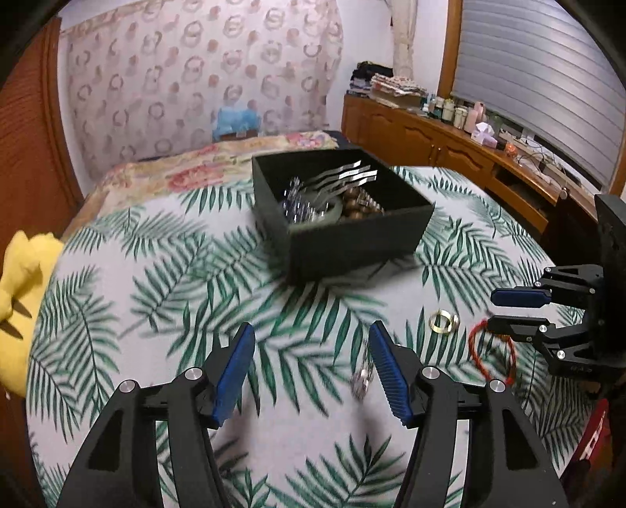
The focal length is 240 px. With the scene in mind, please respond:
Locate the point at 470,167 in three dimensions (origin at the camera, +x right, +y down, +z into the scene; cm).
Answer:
(85.0, -53.2, 101.9)

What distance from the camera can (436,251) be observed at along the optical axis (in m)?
0.226

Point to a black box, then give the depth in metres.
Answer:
(352, 242), 0.171 metres

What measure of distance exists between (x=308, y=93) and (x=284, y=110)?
26.6 centimetres

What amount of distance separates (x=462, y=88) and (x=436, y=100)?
258mm

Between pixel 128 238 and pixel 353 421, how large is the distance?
0.273 meters

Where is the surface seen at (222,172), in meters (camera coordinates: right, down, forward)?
(-0.393, -0.406, 0.942)

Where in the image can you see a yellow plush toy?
(20, 289)

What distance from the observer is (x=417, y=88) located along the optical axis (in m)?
1.263

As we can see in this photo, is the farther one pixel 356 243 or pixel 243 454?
pixel 356 243

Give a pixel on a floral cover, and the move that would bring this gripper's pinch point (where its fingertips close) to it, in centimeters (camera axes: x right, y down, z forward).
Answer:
(204, 172), offset (-48.7, -45.5, 81.4)

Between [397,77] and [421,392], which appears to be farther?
[397,77]

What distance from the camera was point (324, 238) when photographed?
15.6cm

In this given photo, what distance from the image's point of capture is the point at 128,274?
0.582 feet

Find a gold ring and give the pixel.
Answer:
(443,322)

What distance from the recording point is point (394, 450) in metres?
0.106

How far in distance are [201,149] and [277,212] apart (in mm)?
1292

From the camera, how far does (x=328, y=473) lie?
97 millimetres

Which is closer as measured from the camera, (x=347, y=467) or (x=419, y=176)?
(x=347, y=467)

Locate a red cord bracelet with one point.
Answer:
(491,352)

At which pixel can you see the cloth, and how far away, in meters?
(157,274), 0.181 meters

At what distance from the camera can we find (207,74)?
127.1cm

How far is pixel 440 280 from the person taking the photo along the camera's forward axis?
0.200 m
